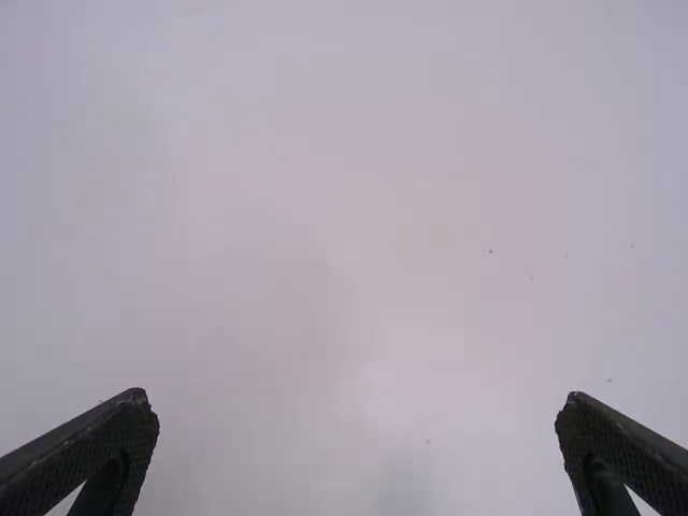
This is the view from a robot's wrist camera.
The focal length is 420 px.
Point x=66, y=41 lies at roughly 23.6 cm from the camera.
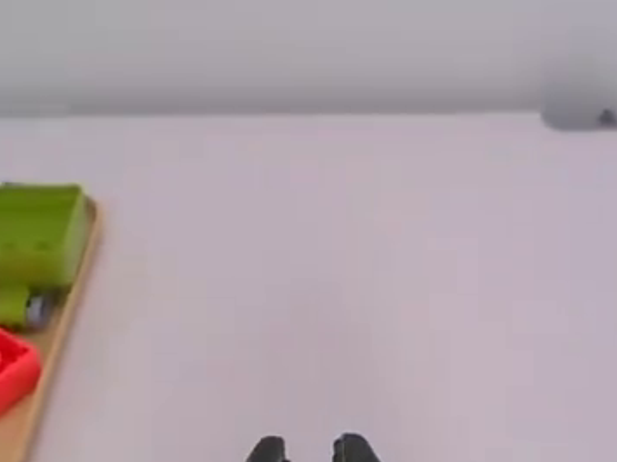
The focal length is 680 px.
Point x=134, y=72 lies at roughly 55.0 cm from the camera.
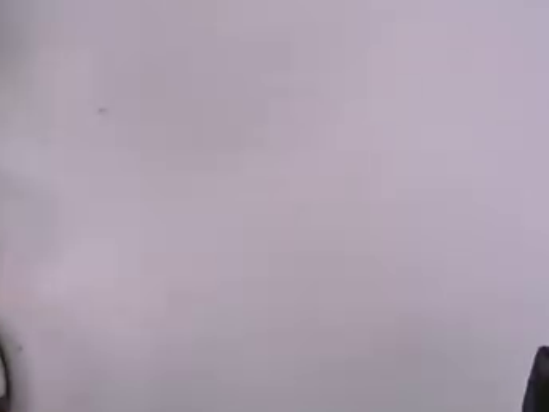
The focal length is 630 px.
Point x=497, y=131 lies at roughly 24.4 cm from the camera.
